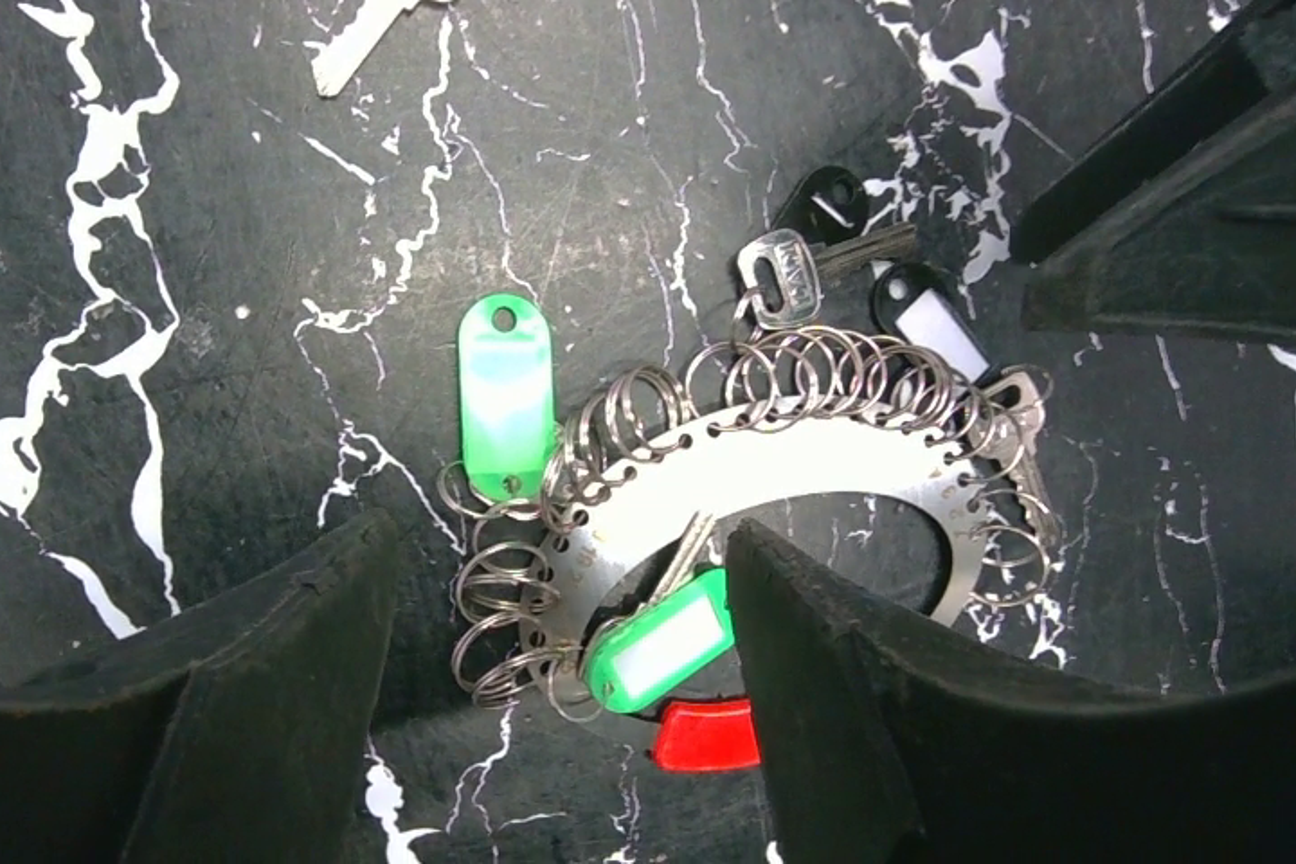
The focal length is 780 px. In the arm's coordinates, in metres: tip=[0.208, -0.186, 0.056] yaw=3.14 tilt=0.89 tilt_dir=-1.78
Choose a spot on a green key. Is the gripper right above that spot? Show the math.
Green key: at (650, 652)
Going straight down, the gripper lands at: (520, 511)
Gap right in the picture: about 0.032 m
Gap up in the picture: about -0.035 m
Picture right, in the arm's axes = (cos(yaw), sin(yaw)) = (cos(3.14), sin(3.14)) = (-1.000, 0.002)
Picture up, in the arm's axes = (-sin(yaw), cos(yaw)) = (-0.002, -1.000)
Move = gap right * picture right + gap up * picture up = 0.032 * (-1.000, 0.002) + (-0.035) * (-0.002, -1.000) = (-0.032, 0.035) m
Target = tip + move = (0.208, -0.186) + (-0.032, 0.035) = (0.176, -0.151) m
Distance to move = sqrt((-0.032)^2 + 0.035^2) = 0.047 m
Lined up (within 0.02 m)? 0.047 >= 0.02, so no
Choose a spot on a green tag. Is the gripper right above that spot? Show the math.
Green tag: at (503, 332)
Going straight down, the gripper lands at: (520, 511)
Gap right in the picture: about -0.004 m
Gap up in the picture: about 0.043 m
Picture right, in the arm's axes = (cos(yaw), sin(yaw)) = (cos(3.14), sin(3.14)) = (-1.000, 0.002)
Picture up, in the arm's axes = (-sin(yaw), cos(yaw)) = (-0.002, -1.000)
Move = gap right * picture right + gap up * picture up = -0.004 * (-1.000, 0.002) + 0.043 * (-0.002, -1.000) = (0.004, -0.043) m
Target = tip + move = (0.208, -0.186) + (0.004, -0.043) = (0.212, -0.229) m
Distance to move = sqrt(0.004^2 + (-0.043)^2) = 0.043 m
Lined up (within 0.02 m)? 0.043 >= 0.02, so no
